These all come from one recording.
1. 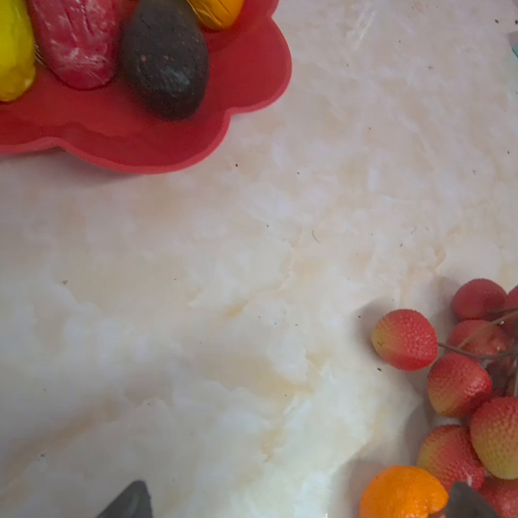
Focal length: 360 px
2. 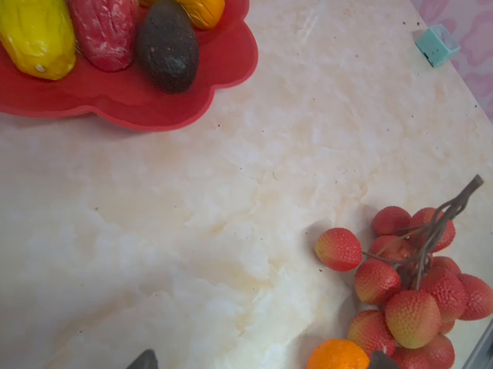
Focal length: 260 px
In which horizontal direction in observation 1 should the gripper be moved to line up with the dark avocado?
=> left
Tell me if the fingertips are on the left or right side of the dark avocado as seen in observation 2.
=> right
